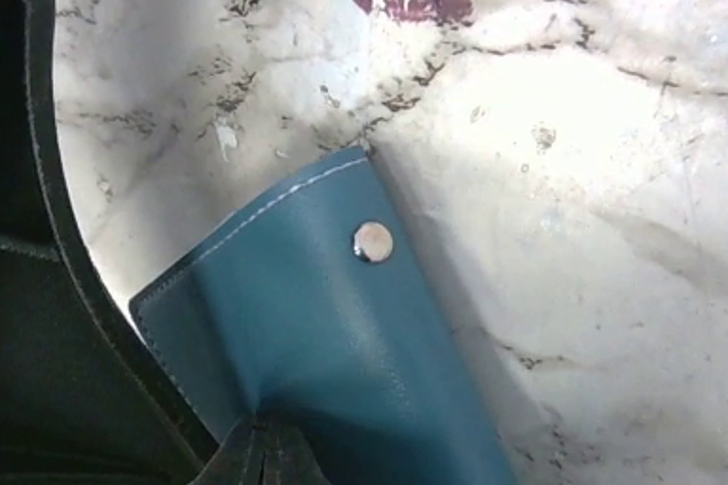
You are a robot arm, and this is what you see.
Q: Do I correct left or right to get aligned with the silver snap at (370, 239)?
a. left
b. right
A: b
Q: how far in front of the tool tip is the silver snap at (370, 239), along the approach
A: 0.2 inches
